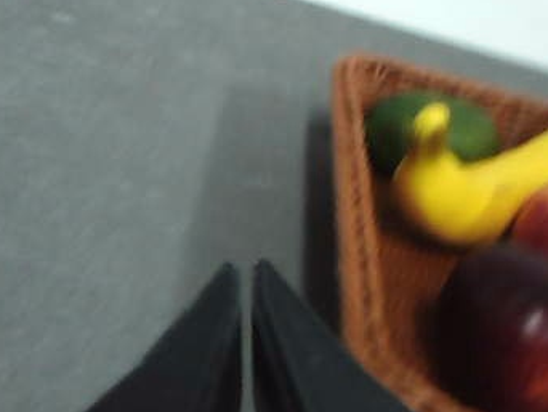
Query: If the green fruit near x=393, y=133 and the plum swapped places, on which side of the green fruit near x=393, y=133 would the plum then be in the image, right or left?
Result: left
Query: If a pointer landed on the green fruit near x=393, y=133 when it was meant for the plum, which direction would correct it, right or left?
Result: right
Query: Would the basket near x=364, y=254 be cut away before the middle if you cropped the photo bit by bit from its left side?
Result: no
